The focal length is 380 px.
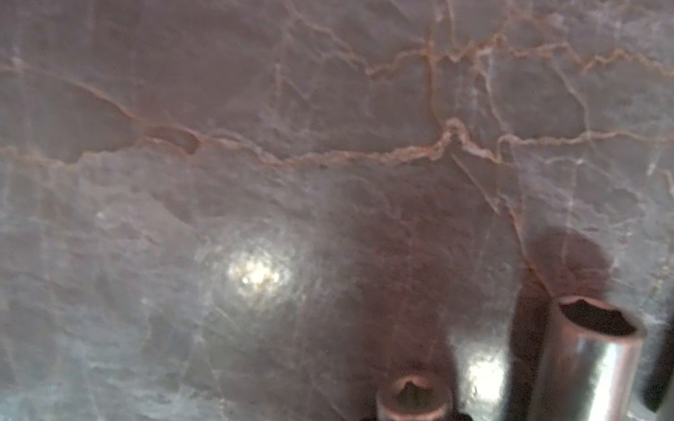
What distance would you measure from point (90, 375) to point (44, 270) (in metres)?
0.026

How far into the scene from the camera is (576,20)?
0.070 metres

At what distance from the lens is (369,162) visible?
84mm

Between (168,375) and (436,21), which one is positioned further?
(168,375)

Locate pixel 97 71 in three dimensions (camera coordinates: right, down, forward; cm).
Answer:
(-4.7, -2.6, 9.0)

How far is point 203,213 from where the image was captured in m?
0.093

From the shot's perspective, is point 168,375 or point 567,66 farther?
point 168,375

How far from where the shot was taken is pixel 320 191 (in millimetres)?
87

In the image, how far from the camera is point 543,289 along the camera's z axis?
0.083 meters

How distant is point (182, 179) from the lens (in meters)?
0.092

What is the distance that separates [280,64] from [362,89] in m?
0.017

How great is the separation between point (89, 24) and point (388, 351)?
9.1 centimetres

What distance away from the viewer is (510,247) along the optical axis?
0.270 feet

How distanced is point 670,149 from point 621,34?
1.04 inches

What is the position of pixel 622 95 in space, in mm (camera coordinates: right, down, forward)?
(61, -23, 71)

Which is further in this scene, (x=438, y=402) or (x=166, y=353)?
(x=166, y=353)

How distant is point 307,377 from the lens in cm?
9.8

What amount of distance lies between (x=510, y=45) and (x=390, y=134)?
1.19 inches

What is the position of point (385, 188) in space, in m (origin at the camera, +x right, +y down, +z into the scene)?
(0.011, -0.005, 0.084)

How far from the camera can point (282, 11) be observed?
80 millimetres
